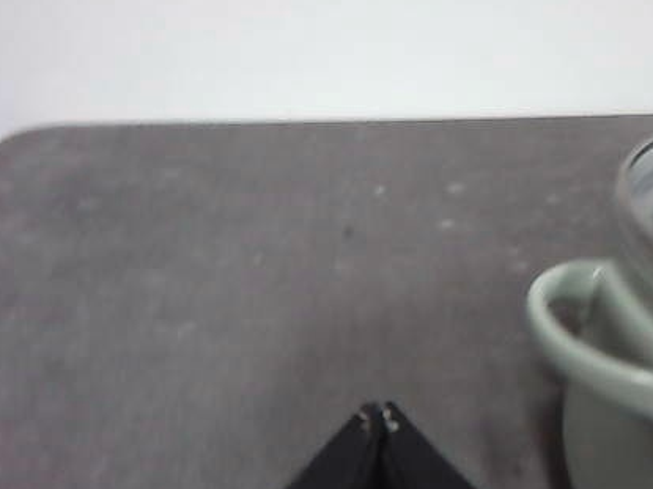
### Between the surface at (110,191) and the surface at (206,5), which is nearer the lens?
surface at (110,191)

### Between the surface at (35,316) and the surface at (469,47), which is nearer the lens?
surface at (35,316)

### How far away from the viewer does the surface at (373,11) sit? Measure in centimetres. No need to be exact. Just the number.
75

### The surface at (118,30) is less than 100 centimeters from camera, true?
yes

